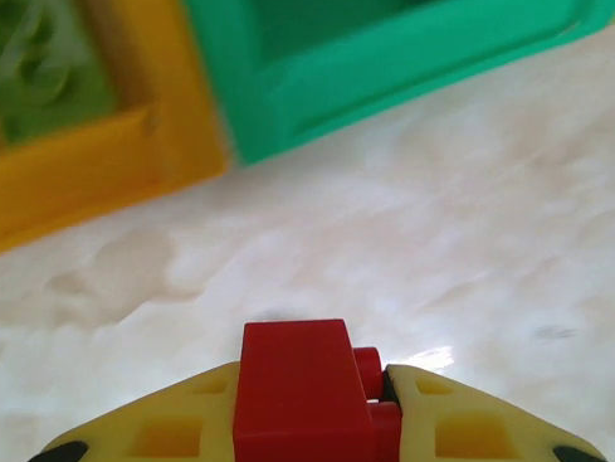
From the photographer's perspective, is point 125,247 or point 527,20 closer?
point 527,20

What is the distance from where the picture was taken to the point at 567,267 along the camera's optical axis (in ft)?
0.63

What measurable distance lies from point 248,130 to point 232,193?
0.05 m

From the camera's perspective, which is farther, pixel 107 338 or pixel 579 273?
pixel 579 273

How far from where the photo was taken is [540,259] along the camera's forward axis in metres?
0.19

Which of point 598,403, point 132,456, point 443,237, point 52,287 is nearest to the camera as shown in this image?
point 132,456

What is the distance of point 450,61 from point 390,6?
0.04 metres

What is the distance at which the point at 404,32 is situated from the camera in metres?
0.12

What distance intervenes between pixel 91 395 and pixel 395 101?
13.3 cm

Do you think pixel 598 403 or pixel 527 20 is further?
pixel 598 403

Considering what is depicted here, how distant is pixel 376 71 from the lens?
0.397ft

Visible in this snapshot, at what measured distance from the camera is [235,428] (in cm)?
6.4

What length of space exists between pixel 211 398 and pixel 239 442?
0.66 inches

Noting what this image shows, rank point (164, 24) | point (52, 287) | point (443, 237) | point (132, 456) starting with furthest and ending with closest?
point (443, 237) > point (52, 287) > point (164, 24) > point (132, 456)

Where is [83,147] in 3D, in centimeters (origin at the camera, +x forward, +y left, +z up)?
(10.8, 4.9, 1.8)

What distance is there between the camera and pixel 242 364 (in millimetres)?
77

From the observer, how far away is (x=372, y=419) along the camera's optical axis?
69mm

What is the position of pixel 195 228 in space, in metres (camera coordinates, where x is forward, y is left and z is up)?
(0.162, 0.036, 0.001)

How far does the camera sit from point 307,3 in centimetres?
15.3

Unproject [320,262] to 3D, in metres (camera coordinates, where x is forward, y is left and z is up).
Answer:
(0.172, -0.004, -0.011)

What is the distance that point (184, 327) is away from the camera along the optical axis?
0.17 meters

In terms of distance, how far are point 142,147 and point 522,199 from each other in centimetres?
13.7

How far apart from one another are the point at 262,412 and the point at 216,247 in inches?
4.04
